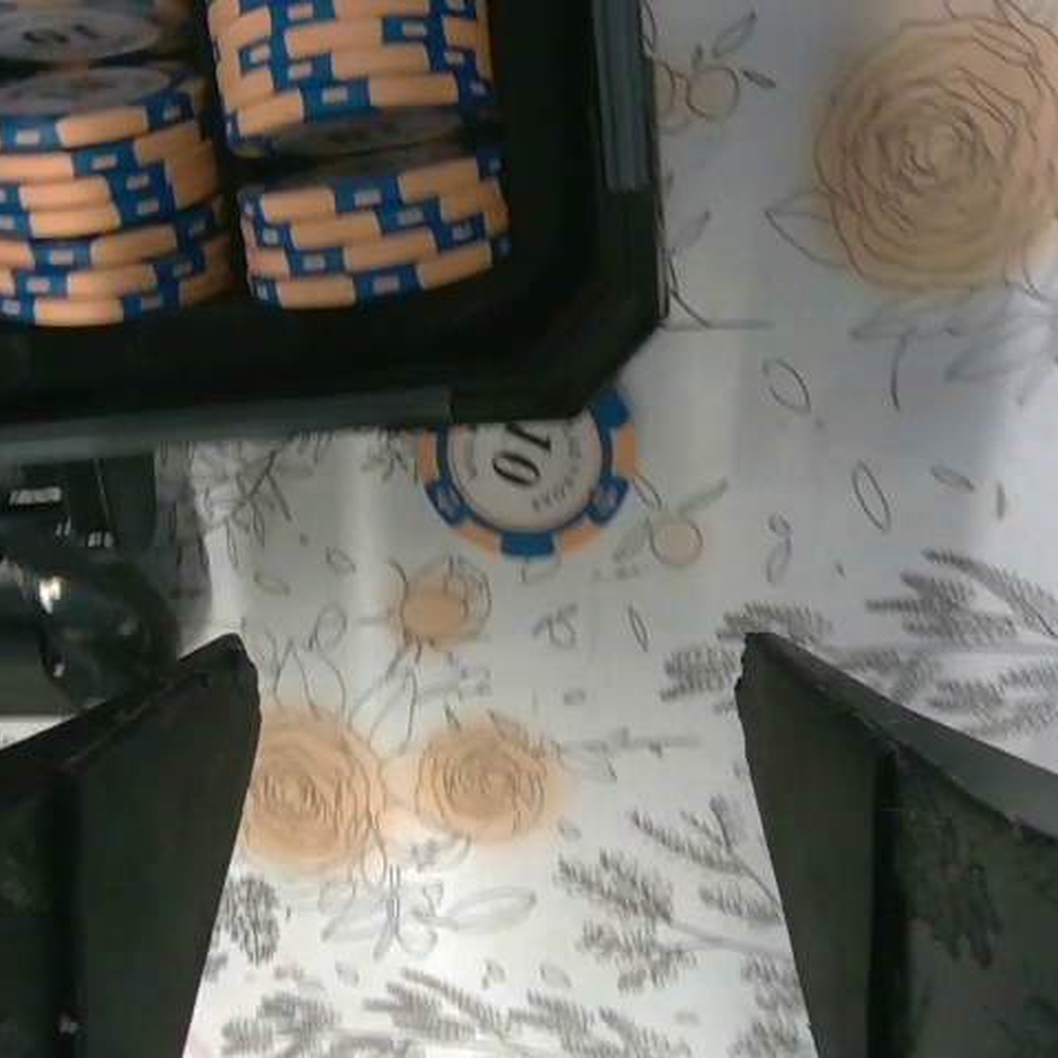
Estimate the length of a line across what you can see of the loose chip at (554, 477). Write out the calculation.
Actual size ≈ 3.8 cm
Edge pixels: (432, 508), (631, 459)
Size in pixels = sqrt((631 - 432)^2 + (508 - 459)^2) = 205 px
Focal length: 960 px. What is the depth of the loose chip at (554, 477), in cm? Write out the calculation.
Distance = focal length * actual size / size in pixels = 960 * 3.8 / 205 = 17.8 cm
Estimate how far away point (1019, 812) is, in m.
0.078
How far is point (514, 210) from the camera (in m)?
0.125
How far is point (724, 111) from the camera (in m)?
0.154
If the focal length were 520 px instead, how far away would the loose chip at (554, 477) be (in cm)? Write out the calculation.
Distance = focal length * actual size / size in pixels = 520 * 3.8 / 205 = 9.6 cm
